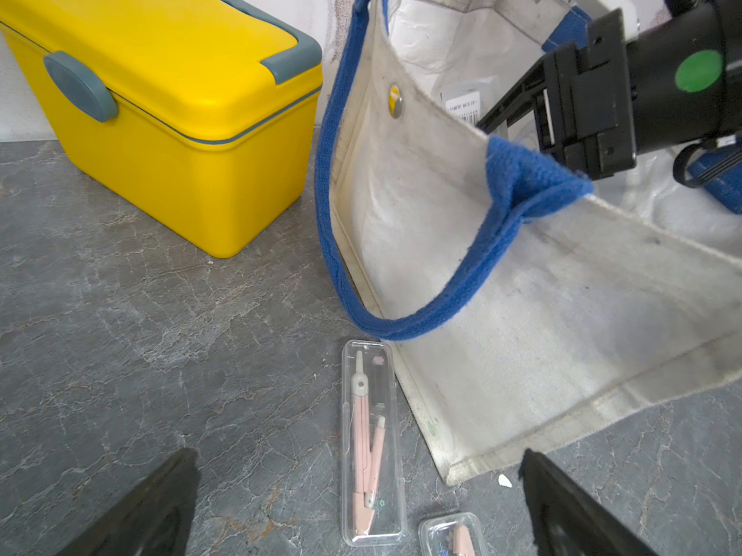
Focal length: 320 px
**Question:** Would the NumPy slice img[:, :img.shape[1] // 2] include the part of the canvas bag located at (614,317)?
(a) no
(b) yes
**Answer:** (a)

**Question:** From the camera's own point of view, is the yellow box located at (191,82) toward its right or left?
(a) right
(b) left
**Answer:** (b)

